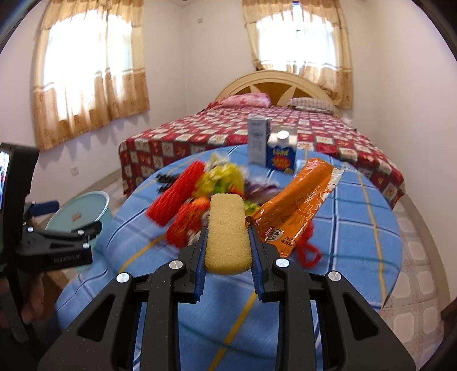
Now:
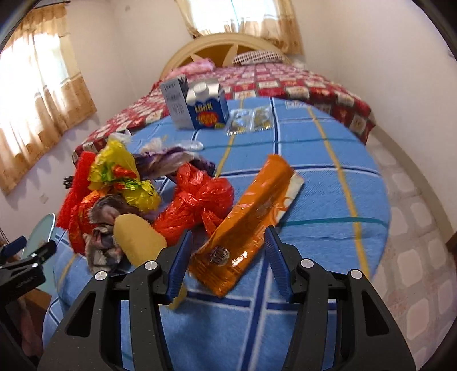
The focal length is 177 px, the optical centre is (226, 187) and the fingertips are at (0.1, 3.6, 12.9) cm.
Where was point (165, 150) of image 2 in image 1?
[267, 185]
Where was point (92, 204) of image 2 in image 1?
[205, 209]
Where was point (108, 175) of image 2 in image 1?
[221, 190]
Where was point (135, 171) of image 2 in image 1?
[243, 194]
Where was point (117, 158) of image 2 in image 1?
[234, 179]
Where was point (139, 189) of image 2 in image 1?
[251, 210]
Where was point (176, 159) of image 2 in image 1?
[273, 195]
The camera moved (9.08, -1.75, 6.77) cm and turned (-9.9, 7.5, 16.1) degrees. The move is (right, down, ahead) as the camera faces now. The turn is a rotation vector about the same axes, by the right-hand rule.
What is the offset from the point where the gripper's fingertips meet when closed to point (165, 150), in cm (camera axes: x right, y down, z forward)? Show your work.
Match in image 1: (267, 185)
Lens distortion: small
Without the rotation = (267, 185) rotated by (9.9, -7.5, -16.1) degrees = (238, 147)
Shift in x = 238 - 165 = 73 px
Pixels from centre = 238 - 226 = 12 px
Depth = (focal length * move right - pixels from centre * move ahead) / shift = (177 * 9.08 - 12 * 6.77) / 73 = (1607.16 - 81.24) / 73 = 1525.92 / 73 = 20.9 cm
Right of the camera ≈ -7.6 cm
Down from the camera ≈ -4.6 cm
From the fingertips = (right, down, depth) - fingertips = (-7.6, -4.6, 20.9) - (0.1, 3.6, 12.9) = (-7.7, -8.2, 8.0) cm
Between the fingers? no
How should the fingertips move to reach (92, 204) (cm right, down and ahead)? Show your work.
Match in image 1: (205, 209)
Lens distortion: too large to triangulate
Estimated depth ≈ 15.0 cm
Right of the camera ≈ -14.4 cm
Down from the camera ≈ 1.9 cm
From the fingertips = (right, down, depth) - fingertips = (-14.4, 1.9, 15.0) - (0.1, 3.6, 12.9) = (-14.5, -1.7, 2.1) cm
Between the fingers? no
